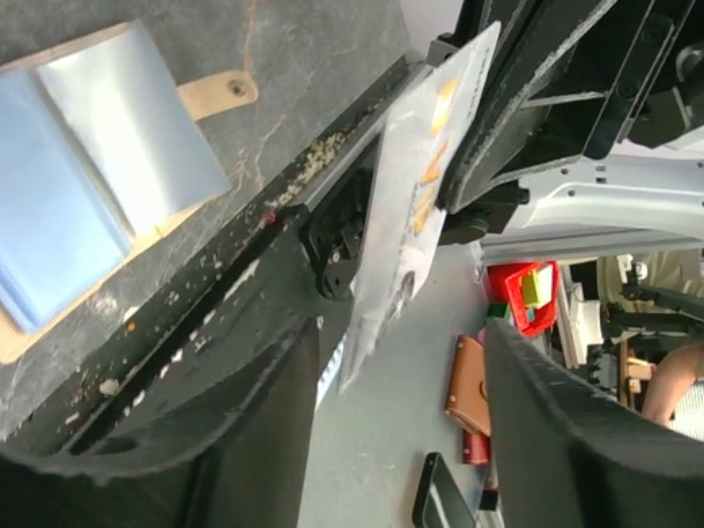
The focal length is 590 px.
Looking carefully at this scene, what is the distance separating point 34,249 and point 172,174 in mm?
81

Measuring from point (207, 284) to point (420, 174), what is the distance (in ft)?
0.896

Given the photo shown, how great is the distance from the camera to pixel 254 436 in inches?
3.38

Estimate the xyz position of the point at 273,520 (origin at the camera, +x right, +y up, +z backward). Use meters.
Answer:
(-0.013, -0.042, -0.098)

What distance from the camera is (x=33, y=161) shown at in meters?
0.265

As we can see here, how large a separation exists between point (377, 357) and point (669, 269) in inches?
41.58

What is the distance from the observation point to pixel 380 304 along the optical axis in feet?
0.496

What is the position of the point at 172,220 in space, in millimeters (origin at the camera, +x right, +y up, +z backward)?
(-99, 24, -336)

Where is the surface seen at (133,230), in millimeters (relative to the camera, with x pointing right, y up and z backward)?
(-111, 17, -312)

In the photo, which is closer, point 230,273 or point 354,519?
point 230,273

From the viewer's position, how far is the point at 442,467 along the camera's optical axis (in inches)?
24.68

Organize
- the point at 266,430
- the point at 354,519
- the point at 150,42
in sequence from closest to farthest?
the point at 266,430 < the point at 150,42 < the point at 354,519

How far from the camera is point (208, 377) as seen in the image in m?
0.363

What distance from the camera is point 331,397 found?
18.72 inches

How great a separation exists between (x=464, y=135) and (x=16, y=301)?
0.206 meters

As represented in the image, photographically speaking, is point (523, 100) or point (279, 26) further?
point (279, 26)

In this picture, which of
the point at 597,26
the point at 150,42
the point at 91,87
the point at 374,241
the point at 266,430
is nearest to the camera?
the point at 266,430

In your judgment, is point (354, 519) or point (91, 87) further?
point (354, 519)

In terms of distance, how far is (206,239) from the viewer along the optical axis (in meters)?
0.370

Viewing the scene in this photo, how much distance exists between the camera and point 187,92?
0.363 meters

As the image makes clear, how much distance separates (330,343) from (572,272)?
1052 mm

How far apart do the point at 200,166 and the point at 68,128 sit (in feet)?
0.222

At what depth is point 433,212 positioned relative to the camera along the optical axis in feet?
0.498
